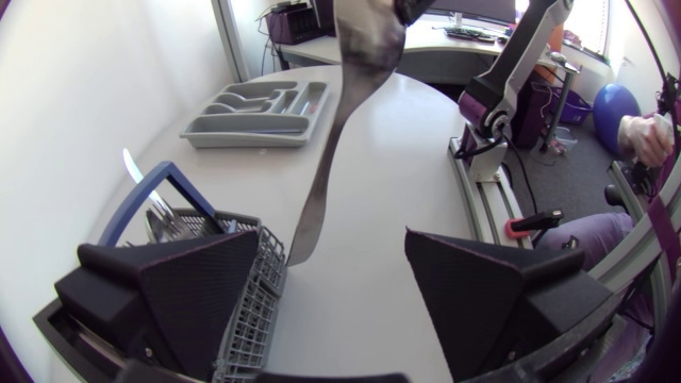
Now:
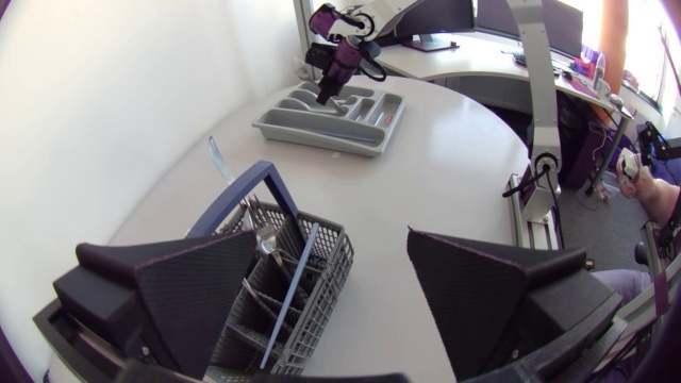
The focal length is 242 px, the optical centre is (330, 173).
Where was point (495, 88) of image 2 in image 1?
[429, 64]
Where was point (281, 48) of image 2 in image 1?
[206, 56]
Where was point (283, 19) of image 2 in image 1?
[204, 27]
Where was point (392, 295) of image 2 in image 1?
[338, 285]
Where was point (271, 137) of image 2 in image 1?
[201, 146]
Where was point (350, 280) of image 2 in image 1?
[290, 275]
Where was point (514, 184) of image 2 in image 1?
[455, 147]
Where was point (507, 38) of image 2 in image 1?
[437, 15]
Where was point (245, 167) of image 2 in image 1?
hidden
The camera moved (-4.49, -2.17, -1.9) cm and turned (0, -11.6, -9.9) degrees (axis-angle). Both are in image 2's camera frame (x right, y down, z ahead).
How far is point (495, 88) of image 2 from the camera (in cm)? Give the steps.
In image 1: (429, 64)
Lens distortion: too large to triangulate
Estimated depth ≈ 170.7 cm
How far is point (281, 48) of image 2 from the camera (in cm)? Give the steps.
In image 1: (206, 56)
Lens distortion: too large to triangulate
Estimated depth ≈ 105.7 cm
